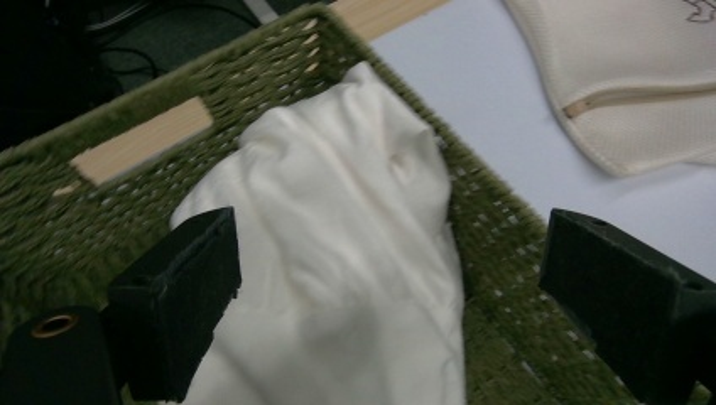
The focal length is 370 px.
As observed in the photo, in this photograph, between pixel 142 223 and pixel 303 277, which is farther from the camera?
pixel 142 223

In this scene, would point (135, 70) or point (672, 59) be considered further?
point (135, 70)

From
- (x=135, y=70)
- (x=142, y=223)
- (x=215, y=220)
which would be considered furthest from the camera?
(x=135, y=70)

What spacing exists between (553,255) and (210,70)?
0.21 m

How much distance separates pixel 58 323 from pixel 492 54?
0.39 meters

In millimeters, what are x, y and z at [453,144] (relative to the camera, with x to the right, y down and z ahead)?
(52, -32, 200)

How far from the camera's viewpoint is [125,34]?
55.72 inches

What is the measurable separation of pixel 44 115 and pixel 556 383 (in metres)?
1.38

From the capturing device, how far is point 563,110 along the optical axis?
12.47 inches

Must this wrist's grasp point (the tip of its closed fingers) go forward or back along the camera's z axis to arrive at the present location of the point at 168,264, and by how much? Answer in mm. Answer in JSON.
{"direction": "back", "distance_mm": 45}

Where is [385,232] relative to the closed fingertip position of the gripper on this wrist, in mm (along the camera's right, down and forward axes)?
(5, 8, 83)

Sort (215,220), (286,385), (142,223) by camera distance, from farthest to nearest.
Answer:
(142,223) > (286,385) > (215,220)

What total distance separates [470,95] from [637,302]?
0.988ft

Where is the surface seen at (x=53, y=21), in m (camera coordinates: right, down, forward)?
(-0.977, -0.583, 1.167)

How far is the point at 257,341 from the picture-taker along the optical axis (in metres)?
0.19

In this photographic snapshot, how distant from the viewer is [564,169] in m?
0.31

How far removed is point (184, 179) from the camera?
10.21 inches

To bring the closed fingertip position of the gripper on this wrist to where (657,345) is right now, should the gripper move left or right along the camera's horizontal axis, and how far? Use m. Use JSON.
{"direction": "right", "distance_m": 0.044}

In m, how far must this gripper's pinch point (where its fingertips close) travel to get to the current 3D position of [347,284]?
0.08

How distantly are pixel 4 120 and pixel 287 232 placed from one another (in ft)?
4.06

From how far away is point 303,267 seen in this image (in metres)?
0.19

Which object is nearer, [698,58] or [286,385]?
[286,385]

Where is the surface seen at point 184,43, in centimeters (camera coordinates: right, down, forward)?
(-66.2, -61.1, 139.1)

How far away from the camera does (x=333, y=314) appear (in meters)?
0.19

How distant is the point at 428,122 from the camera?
20.8cm

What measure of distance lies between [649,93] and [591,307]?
34.4 centimetres

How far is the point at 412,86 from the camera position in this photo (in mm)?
347
